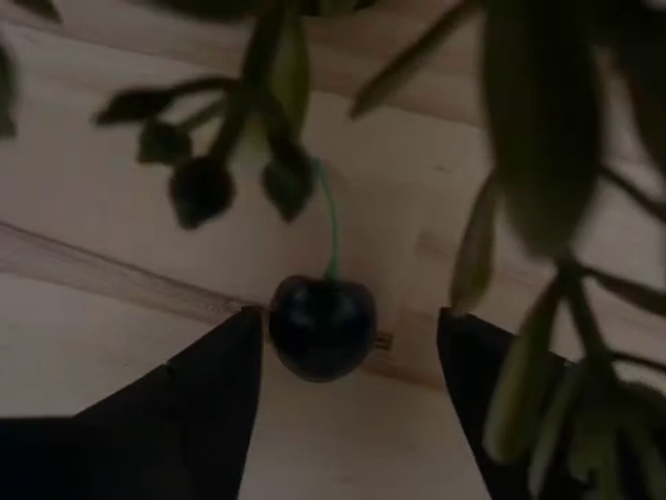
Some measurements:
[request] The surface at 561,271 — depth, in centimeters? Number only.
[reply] 12.2
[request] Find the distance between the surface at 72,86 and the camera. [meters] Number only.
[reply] 0.124
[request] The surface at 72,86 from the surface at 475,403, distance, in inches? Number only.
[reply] 5.2
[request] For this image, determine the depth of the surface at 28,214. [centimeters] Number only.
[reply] 12.3
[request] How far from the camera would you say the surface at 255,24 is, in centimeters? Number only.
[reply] 12.3
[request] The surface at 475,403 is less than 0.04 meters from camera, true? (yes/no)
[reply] No.
